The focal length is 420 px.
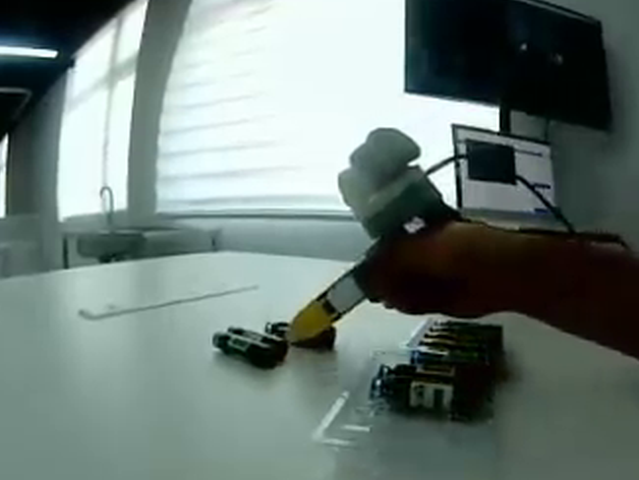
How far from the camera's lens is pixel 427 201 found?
319 mm

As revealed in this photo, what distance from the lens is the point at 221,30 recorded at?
2.174 metres

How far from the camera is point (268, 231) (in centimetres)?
192.4

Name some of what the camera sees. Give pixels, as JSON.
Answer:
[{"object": "white table", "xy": [44, 451]}, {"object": "box", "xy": [437, 368]}, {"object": "clear lid", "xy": [348, 418]}]

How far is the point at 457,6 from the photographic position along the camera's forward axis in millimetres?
1114

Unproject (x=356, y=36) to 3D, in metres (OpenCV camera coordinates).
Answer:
(0.143, -0.915, 1.689)

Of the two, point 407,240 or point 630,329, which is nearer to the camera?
point 630,329

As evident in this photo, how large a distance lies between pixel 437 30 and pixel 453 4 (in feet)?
0.365

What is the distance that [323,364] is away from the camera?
366mm

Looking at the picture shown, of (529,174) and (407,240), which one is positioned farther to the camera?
(529,174)

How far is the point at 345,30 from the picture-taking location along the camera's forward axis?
1.723 meters

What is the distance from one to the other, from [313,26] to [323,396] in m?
1.910

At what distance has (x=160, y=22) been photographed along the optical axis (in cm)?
251.6

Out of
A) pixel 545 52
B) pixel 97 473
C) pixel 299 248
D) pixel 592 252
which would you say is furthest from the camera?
pixel 299 248

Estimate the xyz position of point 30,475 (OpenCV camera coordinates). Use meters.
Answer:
(-0.166, 0.116, 0.162)

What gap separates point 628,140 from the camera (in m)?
0.980

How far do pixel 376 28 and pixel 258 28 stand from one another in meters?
0.700

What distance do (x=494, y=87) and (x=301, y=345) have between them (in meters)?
1.078
